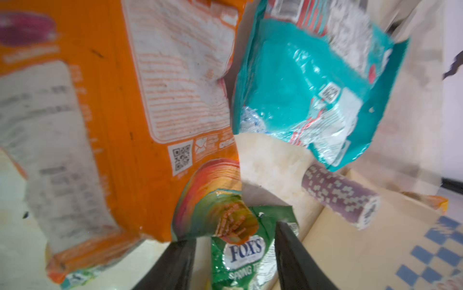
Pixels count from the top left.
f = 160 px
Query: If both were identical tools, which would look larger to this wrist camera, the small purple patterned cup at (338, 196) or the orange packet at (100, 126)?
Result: the orange packet
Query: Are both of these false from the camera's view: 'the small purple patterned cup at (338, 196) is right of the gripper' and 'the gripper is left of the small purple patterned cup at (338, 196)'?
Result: no
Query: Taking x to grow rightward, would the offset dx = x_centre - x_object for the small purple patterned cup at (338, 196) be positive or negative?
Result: negative
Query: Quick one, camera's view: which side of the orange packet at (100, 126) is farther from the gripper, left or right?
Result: left
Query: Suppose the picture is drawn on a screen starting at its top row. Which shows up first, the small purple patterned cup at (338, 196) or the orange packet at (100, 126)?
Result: the orange packet
